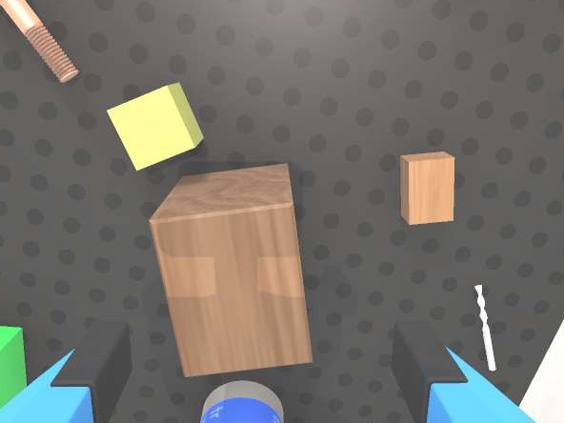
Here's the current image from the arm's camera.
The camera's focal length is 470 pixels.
Between the point at 246,214 and the point at 170,49, the object deeper in the scene is the point at 170,49.
The actual distance between the bolt located at 27,23 and the block located at 232,271 is close to 145 mm.
The camera's distance to the bolt located at 27,23 comes out to 207 mm.
As the crow flies, the point at 128,70 to the point at 328,158 is 109 mm.
The range from the camera to the block located at 232,271 is 183 mm.
The point at 159,216 and the point at 267,110 are 86 mm apart.
The range from the camera to the point at 171,372 is 282 mm.
